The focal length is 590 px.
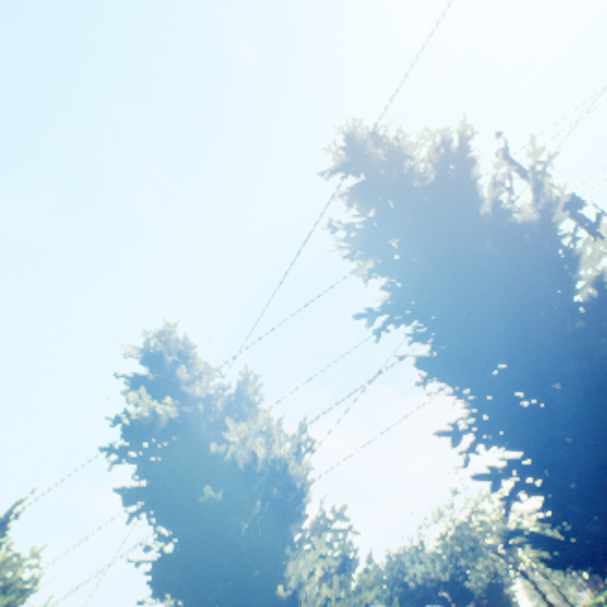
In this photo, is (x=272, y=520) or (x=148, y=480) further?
(x=148, y=480)

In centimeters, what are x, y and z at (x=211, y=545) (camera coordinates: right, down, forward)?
(-135, 352, 863)

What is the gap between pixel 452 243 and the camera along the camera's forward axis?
8512 millimetres

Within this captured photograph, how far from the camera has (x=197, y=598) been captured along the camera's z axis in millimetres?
8746

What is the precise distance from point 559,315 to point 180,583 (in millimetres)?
6587

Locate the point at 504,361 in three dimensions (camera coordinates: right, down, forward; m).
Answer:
(2.78, 0.81, 8.32)

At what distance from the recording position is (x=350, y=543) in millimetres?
9120

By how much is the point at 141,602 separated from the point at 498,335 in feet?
20.9

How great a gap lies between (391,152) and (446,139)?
1103mm

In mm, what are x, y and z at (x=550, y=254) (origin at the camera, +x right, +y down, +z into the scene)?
(3650, -730, 8874)

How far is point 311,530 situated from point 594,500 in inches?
165

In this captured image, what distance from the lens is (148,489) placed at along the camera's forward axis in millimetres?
9436

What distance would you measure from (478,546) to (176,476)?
252 feet

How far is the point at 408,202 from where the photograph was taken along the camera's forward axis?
10.1 meters

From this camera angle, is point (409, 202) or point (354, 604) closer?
point (354, 604)

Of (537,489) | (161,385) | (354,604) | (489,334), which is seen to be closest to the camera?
(537,489)

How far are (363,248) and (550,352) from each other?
3.39 meters

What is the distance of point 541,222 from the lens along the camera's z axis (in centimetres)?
843

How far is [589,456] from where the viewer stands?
6.70m

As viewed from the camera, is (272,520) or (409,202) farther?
(409,202)

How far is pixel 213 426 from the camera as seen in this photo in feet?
31.6

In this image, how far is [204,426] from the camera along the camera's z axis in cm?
975

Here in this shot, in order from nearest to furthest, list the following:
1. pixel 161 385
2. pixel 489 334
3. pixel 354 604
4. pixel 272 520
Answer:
pixel 354 604 < pixel 489 334 < pixel 272 520 < pixel 161 385
